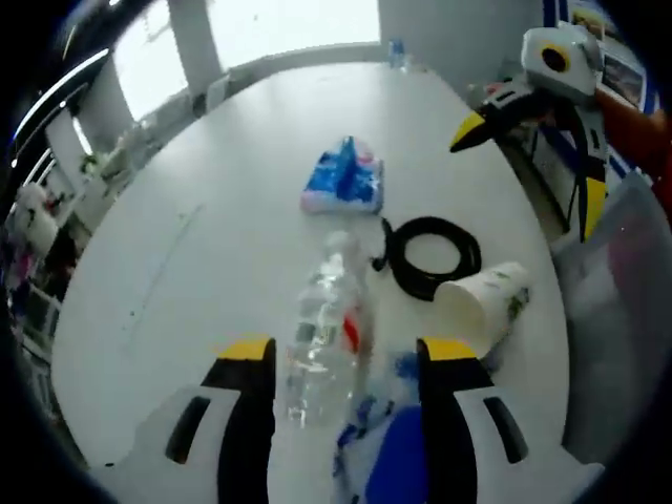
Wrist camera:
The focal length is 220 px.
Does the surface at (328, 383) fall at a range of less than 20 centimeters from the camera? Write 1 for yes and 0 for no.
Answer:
1
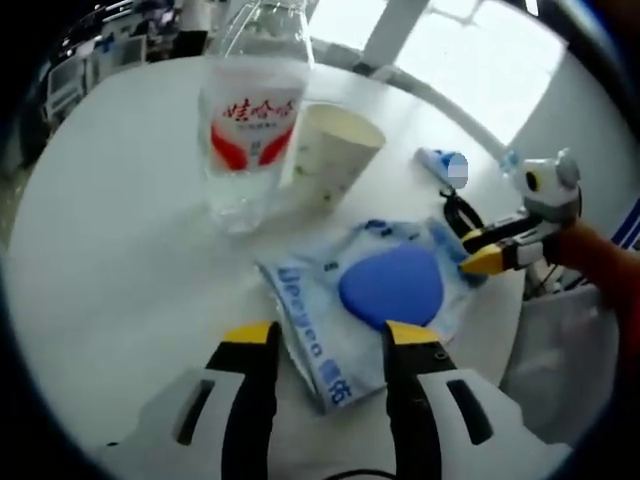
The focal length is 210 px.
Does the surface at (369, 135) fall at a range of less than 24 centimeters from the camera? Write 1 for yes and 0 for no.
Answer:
1
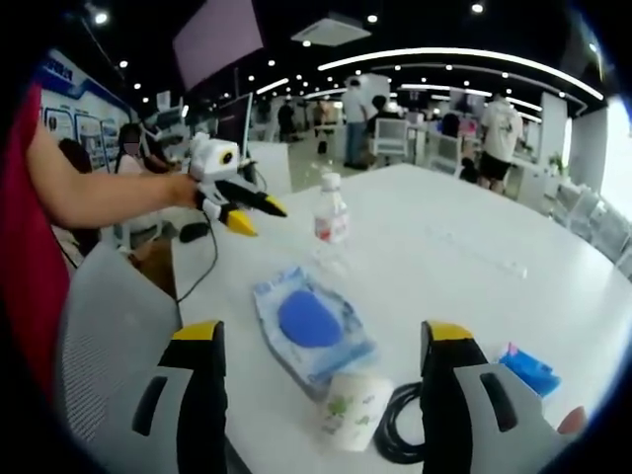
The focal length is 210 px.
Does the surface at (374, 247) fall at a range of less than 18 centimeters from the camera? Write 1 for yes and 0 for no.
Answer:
0
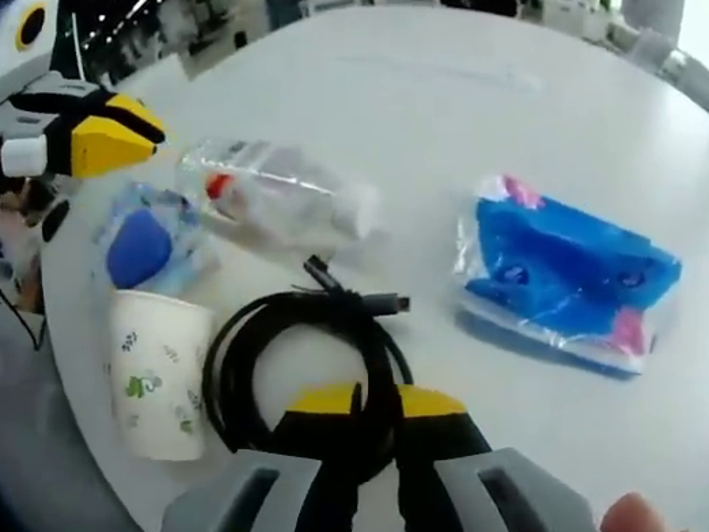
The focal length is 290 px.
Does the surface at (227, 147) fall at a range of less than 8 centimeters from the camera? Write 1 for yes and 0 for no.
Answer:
0
